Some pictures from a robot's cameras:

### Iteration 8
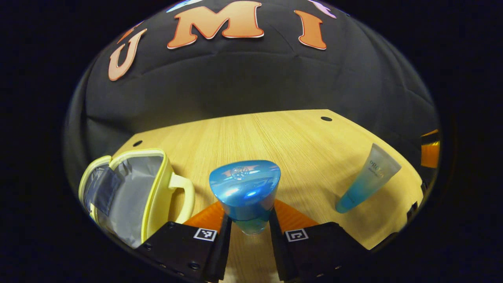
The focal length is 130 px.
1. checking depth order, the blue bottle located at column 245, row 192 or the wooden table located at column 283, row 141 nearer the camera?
the blue bottle
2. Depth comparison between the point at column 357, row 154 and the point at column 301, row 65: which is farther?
the point at column 301, row 65
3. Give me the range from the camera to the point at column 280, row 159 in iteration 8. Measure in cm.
29.3 centimetres

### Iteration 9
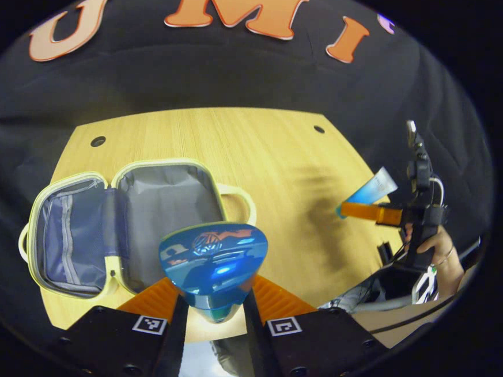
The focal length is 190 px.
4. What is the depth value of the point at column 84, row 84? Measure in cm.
28.3 centimetres
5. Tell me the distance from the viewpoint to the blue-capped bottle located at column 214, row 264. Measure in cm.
8.0 centimetres
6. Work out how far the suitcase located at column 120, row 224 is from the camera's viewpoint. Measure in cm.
28.5 centimetres
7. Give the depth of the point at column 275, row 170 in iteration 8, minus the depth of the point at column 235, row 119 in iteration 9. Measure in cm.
-53.1 centimetres
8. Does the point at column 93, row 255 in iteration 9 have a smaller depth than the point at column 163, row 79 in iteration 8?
yes
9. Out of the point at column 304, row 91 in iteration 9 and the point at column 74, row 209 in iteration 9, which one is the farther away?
the point at column 304, row 91 in iteration 9
